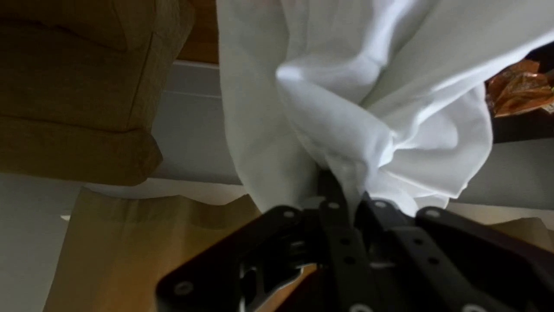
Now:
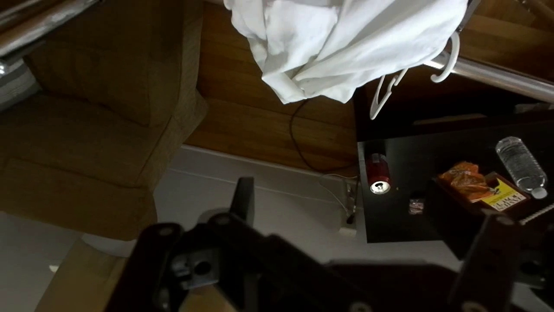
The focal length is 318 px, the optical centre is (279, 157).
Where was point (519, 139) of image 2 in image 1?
out of view
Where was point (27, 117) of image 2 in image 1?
out of view
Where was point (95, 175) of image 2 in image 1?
[78, 122]
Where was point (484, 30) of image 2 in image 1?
out of view
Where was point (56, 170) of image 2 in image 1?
[29, 121]
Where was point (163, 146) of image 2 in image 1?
[150, 74]
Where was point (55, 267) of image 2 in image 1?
[67, 216]
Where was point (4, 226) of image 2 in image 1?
[1, 179]
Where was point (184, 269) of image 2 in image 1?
on the gripper
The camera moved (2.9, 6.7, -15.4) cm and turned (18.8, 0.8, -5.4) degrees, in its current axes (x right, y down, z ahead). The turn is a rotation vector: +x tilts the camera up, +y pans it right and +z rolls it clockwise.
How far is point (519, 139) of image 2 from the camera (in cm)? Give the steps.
In image 1: out of view, so can't triangulate
Estimated depth ≈ 87.8 cm
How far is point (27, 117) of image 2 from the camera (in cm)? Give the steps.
In image 1: out of view, so can't triangulate
Estimated depth ≈ 91.7 cm
